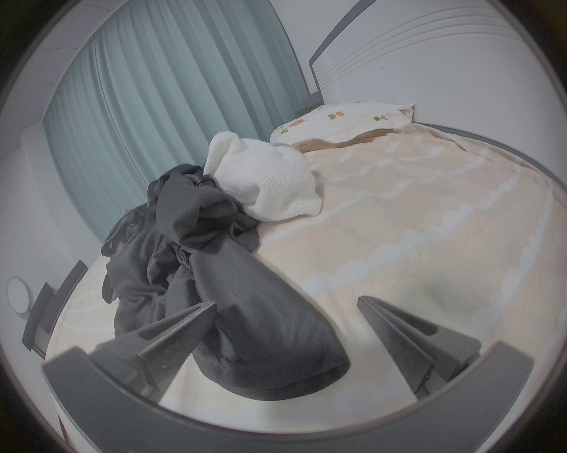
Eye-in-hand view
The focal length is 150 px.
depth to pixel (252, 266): 0.124m
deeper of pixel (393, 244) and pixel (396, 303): Pixel (393, 244)
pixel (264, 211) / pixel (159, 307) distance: 0.164m
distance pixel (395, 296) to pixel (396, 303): 0.005m
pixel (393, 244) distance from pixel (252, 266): 0.119m
